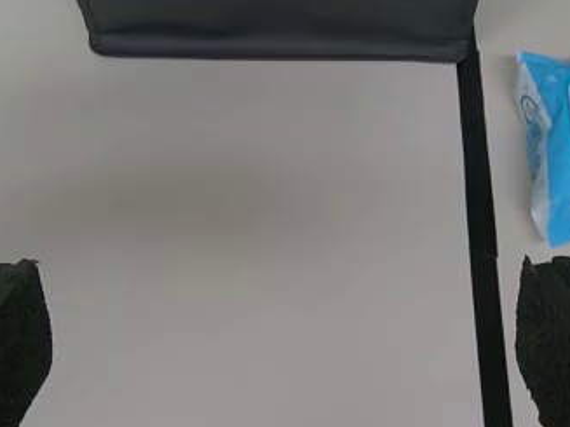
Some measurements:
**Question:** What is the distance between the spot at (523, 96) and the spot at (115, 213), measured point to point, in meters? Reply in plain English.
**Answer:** Going straight from the spot at (523, 96) to the spot at (115, 213) covers 0.307 meters.

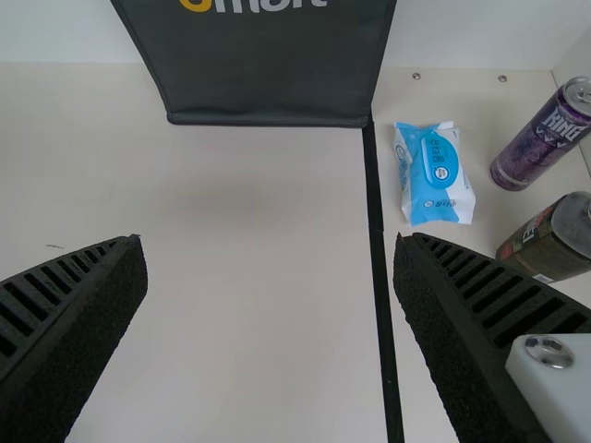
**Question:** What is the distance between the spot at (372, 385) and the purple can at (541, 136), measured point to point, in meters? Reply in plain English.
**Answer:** Going straight from the spot at (372, 385) to the purple can at (541, 136) covers 0.339 meters.

